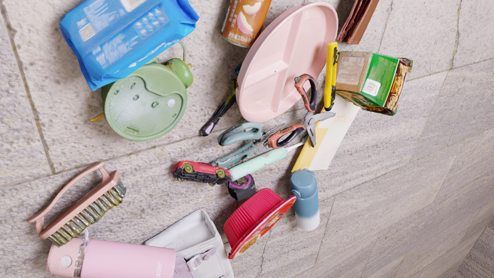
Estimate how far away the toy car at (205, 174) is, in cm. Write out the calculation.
Opposite edges: (172, 169), (229, 177)
Physical size across the view ≈ 10.5 cm
Apparent size = √((229 − 172)² + (177 − 169)²) = 58 px
Focal length ≈ 350 px
Depth = focal length × physical size / apparent size = 350 × 10.5 / 58 = 63.4 cm
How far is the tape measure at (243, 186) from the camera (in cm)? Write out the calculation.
Opposite edges: (228, 192), (254, 183)
Physical size across the view ≈ 5.6 cm
Apparent size = √((254 − 228)² + (192 − 183)²) = 28 px
Depth = focal length × physical size / apparent size = 350 × 5.6 / 28 = 70.0 cm
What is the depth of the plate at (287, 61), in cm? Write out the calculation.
Opposite edges: (330, 4), (241, 115)
Physical size across the view ≈ 24.0 cm
Apparent size = √((330 − 241)² + (115 − 4)²) = 142 px
Depth = focal length × physical size / apparent size = 350 × 24.0 / 142 = 59.2 cm
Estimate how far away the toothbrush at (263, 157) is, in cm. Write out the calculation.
Opposite edges: (230, 175), (305, 141)
Physical size across the view ≈ 17.4 cm
Apparent size = √((305 − 230)² + (175 − 141)²) = 82 px
Depth = focal length × physical size / apparent size = 350 × 17.4 / 82 = 74.3 cm
